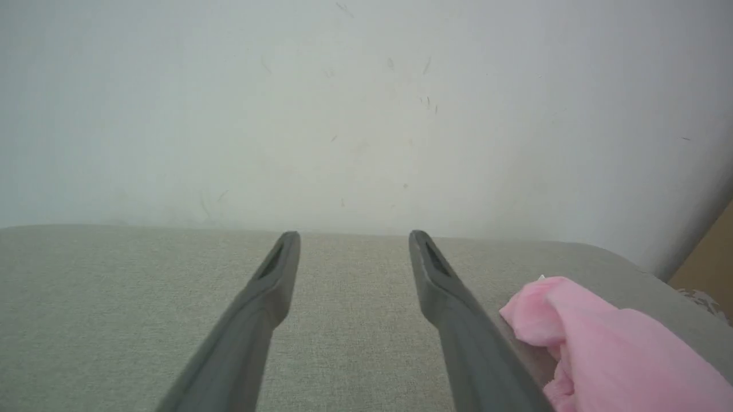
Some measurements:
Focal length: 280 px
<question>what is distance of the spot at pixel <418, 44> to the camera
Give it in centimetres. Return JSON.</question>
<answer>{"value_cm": 45.8}</answer>
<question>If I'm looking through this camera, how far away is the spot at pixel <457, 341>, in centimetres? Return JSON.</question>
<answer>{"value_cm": 6.4}</answer>
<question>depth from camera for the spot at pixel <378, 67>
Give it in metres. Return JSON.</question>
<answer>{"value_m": 0.466}</answer>
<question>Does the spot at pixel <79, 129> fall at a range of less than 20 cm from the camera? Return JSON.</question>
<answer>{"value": false}</answer>
